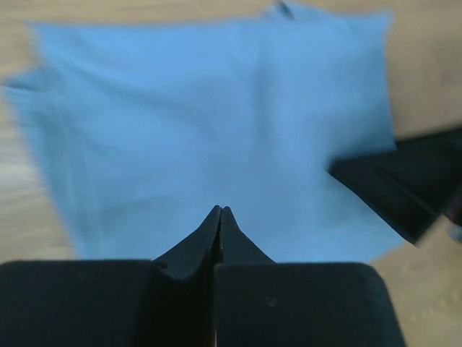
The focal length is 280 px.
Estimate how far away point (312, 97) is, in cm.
24.7
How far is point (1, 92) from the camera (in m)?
0.181
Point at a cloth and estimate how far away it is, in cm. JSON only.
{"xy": [153, 124], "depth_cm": 21.1}
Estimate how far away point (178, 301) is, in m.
0.050
